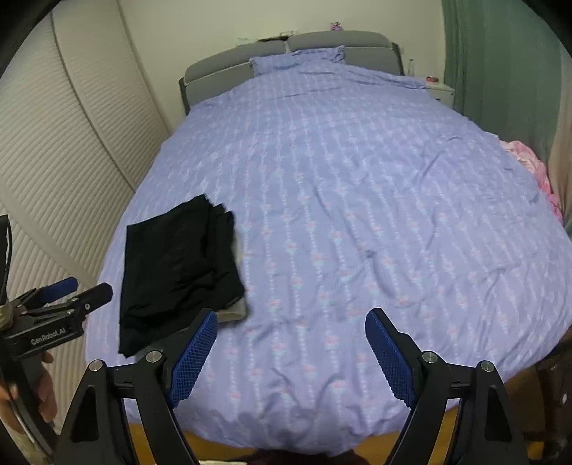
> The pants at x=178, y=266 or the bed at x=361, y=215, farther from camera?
the bed
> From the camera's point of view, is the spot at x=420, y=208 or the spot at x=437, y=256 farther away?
the spot at x=420, y=208
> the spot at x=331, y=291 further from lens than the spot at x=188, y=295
yes
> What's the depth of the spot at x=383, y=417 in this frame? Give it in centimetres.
25.9 cm
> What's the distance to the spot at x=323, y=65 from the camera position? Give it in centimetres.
121.5 cm
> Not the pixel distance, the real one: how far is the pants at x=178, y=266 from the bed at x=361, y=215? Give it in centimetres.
40.1 cm
